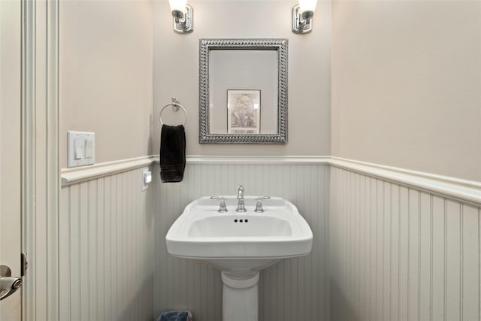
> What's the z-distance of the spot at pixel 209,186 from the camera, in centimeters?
around 171.2 cm
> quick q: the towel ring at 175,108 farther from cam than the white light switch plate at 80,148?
yes
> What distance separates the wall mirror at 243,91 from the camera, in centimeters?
around 168.6 cm
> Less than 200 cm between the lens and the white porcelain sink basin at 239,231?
yes
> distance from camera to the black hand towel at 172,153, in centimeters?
around 161.5 cm
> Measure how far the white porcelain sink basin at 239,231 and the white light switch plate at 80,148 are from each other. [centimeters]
around 87.1 cm
